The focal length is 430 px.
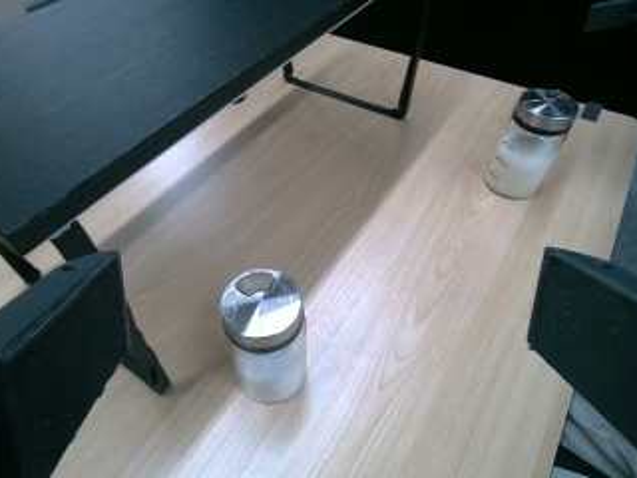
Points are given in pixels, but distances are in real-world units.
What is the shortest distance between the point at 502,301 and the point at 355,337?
0.165 meters

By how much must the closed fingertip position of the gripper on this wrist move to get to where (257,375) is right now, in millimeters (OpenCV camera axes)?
(-50, 105, 241)

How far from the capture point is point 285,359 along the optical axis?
34.7cm

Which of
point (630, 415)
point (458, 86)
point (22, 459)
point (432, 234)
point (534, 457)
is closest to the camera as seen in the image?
point (22, 459)

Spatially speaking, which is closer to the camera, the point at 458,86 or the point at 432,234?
the point at 432,234

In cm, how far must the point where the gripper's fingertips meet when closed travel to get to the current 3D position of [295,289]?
22.2

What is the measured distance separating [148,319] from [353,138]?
0.395 meters

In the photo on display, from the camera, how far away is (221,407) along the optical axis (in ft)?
1.291

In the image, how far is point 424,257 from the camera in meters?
0.514

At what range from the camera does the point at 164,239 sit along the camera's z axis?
0.518 meters

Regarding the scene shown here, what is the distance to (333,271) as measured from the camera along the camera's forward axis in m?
0.497

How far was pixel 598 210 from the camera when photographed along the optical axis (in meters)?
0.573

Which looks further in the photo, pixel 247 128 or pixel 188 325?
pixel 247 128

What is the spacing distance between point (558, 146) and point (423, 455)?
1.278 ft

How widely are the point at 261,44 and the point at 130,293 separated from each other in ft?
0.984

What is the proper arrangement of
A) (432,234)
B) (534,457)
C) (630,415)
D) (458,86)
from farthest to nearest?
(458,86) → (432,234) → (534,457) → (630,415)

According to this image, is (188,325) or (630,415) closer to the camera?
(630,415)

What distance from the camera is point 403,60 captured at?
820 mm

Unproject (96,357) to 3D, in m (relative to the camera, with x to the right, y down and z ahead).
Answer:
(-0.041, 0.022, 0.077)

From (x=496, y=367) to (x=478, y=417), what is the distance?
0.180ft

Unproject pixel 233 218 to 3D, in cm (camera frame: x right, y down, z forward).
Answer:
(-10.9, -2.7, 54.6)

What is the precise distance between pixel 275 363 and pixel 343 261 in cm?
19.0

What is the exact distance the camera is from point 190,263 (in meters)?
0.496

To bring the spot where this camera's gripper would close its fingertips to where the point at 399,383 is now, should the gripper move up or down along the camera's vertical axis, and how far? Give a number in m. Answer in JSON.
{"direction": "down", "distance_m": 0.128}

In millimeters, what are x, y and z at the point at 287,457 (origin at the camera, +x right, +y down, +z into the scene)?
(-27, 187, 368)

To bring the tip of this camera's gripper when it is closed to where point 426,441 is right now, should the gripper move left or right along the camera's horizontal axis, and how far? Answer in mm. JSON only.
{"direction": "right", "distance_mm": 94}

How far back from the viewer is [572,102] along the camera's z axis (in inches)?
21.06
